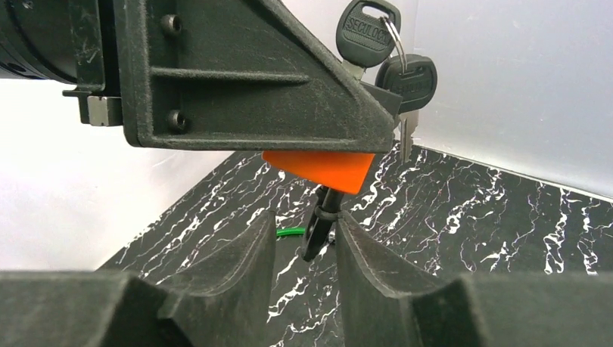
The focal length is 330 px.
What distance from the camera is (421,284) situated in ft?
0.22

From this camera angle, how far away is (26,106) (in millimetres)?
539

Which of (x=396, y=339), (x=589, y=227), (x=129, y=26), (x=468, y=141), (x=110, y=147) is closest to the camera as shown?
(x=396, y=339)

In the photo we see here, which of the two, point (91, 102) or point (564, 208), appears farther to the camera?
point (564, 208)

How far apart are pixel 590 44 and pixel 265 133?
602 mm

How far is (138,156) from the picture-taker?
2.350 ft

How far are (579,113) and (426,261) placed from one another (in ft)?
1.19

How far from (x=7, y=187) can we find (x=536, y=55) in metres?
0.92

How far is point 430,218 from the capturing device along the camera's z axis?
0.63 metres

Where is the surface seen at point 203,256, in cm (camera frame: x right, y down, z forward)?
(-20.7, 16.7, 65.7)

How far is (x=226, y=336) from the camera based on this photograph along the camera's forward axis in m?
0.07

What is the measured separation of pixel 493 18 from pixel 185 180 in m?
0.72

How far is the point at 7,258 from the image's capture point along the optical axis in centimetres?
59.1

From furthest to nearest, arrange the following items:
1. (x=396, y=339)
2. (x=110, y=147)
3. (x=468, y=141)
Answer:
1. (x=468, y=141)
2. (x=110, y=147)
3. (x=396, y=339)

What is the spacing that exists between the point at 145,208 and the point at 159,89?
2.446 ft

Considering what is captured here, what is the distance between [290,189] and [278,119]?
0.64 m

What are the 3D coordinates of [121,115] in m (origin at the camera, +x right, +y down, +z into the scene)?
(-0.059, -0.018, 0.104)

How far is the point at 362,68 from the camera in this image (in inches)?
4.86

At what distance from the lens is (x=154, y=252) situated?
2.257 feet

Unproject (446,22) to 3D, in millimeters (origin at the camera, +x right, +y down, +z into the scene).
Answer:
(253, -273, 587)

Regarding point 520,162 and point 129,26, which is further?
point 520,162

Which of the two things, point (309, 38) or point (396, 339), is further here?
point (309, 38)

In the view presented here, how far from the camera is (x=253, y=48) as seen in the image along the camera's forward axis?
0.353 ft
